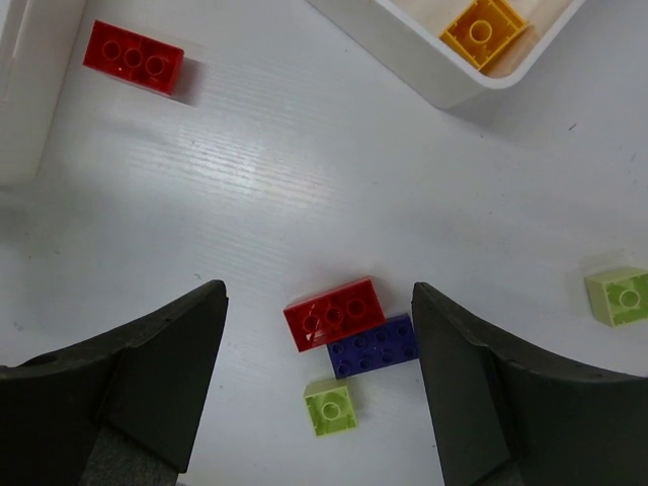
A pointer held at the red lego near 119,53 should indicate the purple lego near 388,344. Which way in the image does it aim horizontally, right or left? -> right
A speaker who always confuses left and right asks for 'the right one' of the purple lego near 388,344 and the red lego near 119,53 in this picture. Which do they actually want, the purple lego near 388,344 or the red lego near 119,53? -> the red lego
